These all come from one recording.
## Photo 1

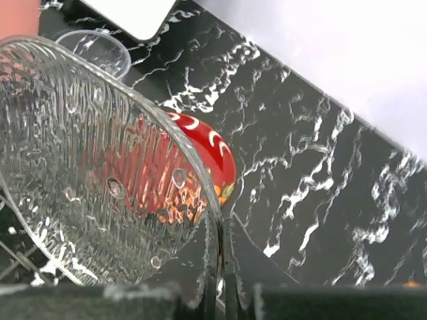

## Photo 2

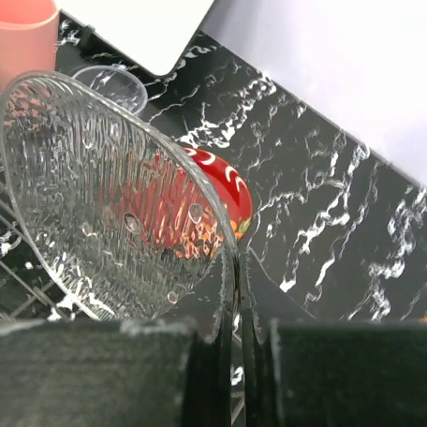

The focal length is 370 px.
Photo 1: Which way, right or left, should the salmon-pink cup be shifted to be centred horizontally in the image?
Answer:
right
